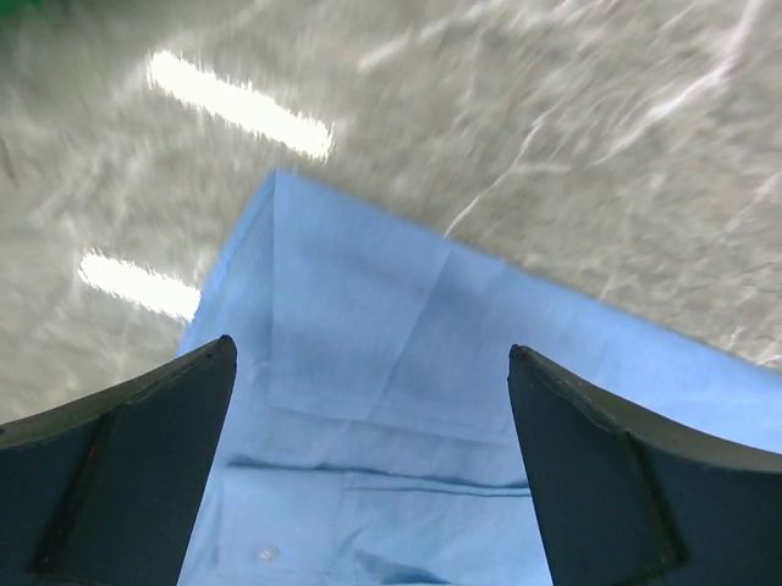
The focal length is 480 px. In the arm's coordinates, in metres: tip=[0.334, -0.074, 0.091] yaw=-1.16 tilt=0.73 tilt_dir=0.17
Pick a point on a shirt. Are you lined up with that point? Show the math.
Shirt: at (356, 270)
Going straight down, the gripper lands at: (344, 306)
Offset right in the image ≈ 0.005 m
Offset up in the image ≈ 0.016 m
Image right, in the arm's axes = (cos(yaw), sin(yaw)) = (cos(-1.16), sin(-1.16)) = (0.399, -0.917)
Image up, in the arm's axes = (-sin(yaw), cos(yaw)) = (0.917, 0.399)
Move = offset right × image right + offset up × image up = 0.005 × (0.399, -0.917) + 0.016 × (0.917, 0.399) = (0.017, 0.002) m
Goal = tip + move = (0.334, -0.074) + (0.017, 0.002) = (0.351, -0.072) m
Length of the move = √(0.017² + 0.002²) = 0.017 m
Lined up (within 0.02 m)? 0.017 < 0.02, so yes
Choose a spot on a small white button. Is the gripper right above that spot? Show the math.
Small white button: at (263, 553)
Going straight down, the gripper lands at: (344, 306)
Offset right in the image ≈ -0.042 m
Offset up in the image ≈ -0.129 m
Image right, in the arm's axes = (cos(yaw), sin(yaw)) = (cos(-1.16), sin(-1.16)) = (0.399, -0.917)
Image up, in the arm's axes = (-sin(yaw), cos(yaw)) = (0.917, 0.399)
Move = offset right × image right + offset up × image up = -0.042 × (0.399, -0.917) + (-0.129) × (0.917, 0.399) = (-0.135, -0.013) m
Goal = tip + move = (0.334, -0.074) + (-0.135, -0.013) = (0.199, -0.087) m
Length of the move = √((-0.135)² + (-0.013)²) = 0.136 m
Lined up (within 0.02 m)? 0.136 ≥ 0.02, so no
